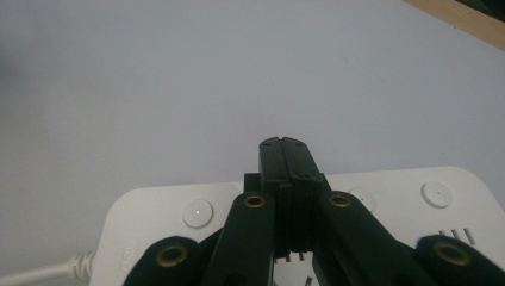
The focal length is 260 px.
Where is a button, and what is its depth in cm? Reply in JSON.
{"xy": [197, 213], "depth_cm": 12.6}
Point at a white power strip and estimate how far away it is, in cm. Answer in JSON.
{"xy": [431, 200], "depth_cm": 13.1}
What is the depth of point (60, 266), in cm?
12.2
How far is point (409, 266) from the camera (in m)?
0.049
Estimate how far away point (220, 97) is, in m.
0.212
